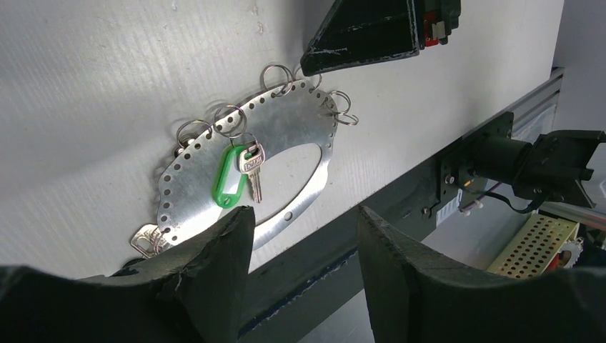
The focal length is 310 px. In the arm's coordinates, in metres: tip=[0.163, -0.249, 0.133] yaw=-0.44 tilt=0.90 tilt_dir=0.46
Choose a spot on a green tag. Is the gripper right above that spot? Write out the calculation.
Green tag: at (230, 181)
Spot straight below the gripper: (218, 175)
Offset right in the picture ≈ 0.009 m
Offset up in the picture ≈ -0.006 m
Picture right, in the arm's axes = (cos(yaw), sin(yaw)) = (cos(-0.44), sin(-0.44)) = (0.905, -0.426)
Picture up, in the arm's axes = (-sin(yaw), cos(yaw)) = (0.426, 0.905)
Move = offset right * picture right + offset up * picture up = 0.009 * (0.905, -0.426) + (-0.006) * (0.426, 0.905) = (0.006, -0.009) m
New position = tip + move = (0.163, -0.249) + (0.006, -0.009) = (0.169, -0.258) m
Distance to move = sqrt(0.006^2 + (-0.009)^2) = 0.011 m
Lined up (within 0.02 m)? 0.011 < 0.02, so yes
